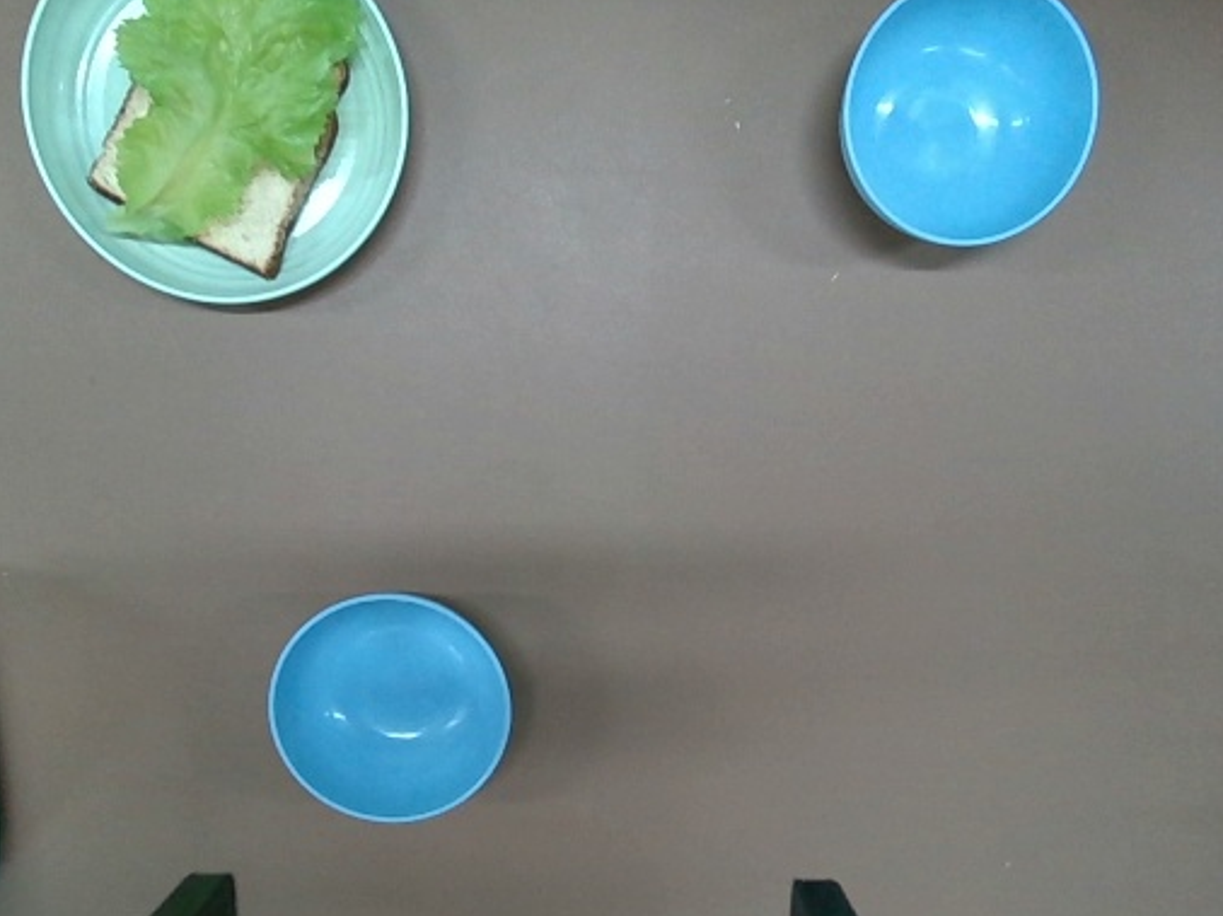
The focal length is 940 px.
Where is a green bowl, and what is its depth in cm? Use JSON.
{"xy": [73, 76], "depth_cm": 49.3}
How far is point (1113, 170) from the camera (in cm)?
53.0
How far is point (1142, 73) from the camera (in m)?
0.52
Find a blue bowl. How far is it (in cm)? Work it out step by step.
Position in the image: (970, 93)
Edge pixels: (859, 52), (1083, 164)
Size in pixels = √((1083 - 859)² + (164 - 52)²) = 250 px
True size ≈ 13.1 cm
Depth = focal length · true size / size in pixels = 940 · 13.1 / 250 = 49.3 cm
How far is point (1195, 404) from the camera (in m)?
0.56
